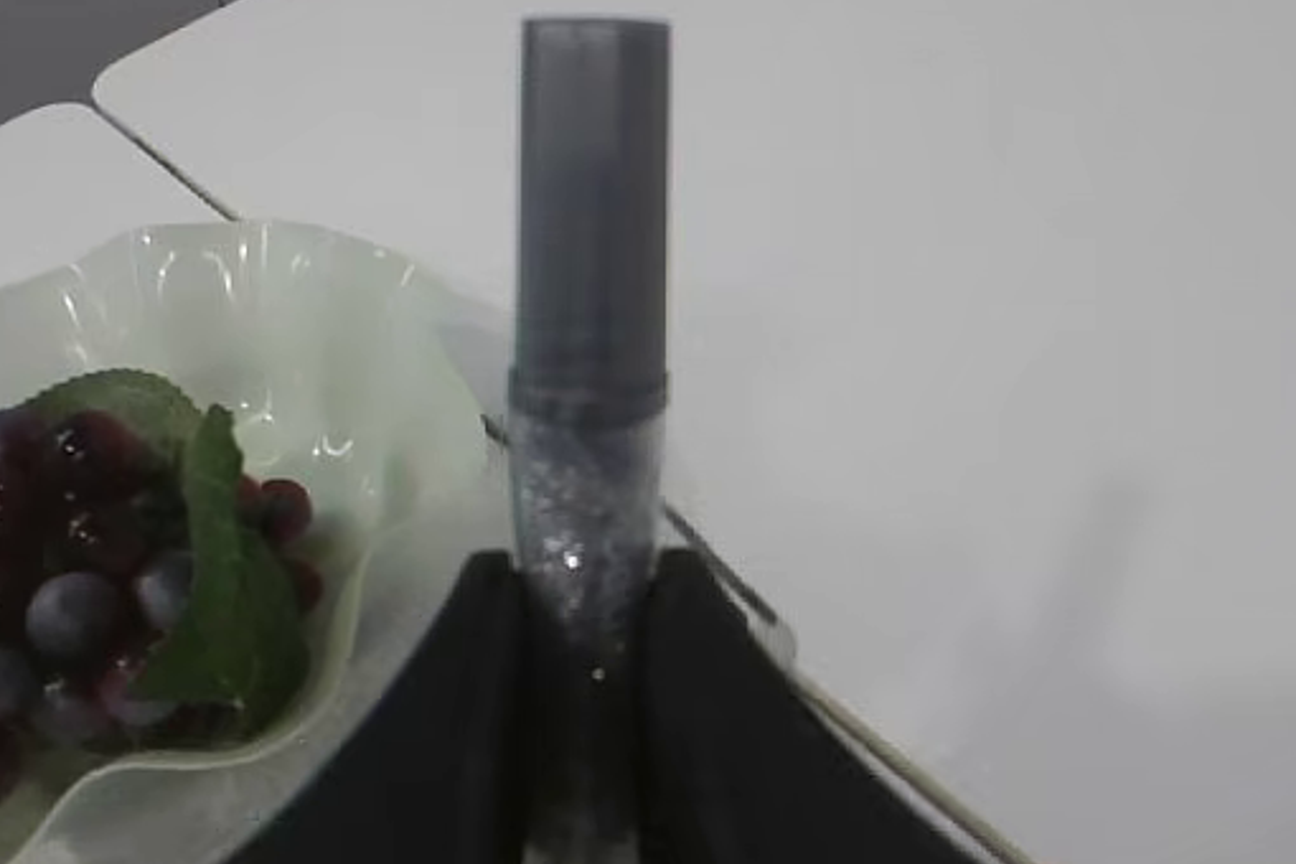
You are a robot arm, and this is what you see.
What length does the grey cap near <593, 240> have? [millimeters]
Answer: 33 millimeters, roughly.
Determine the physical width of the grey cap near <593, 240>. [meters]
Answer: Looks like 0.012 meters.
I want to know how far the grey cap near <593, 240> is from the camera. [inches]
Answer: That's 4.0 inches.
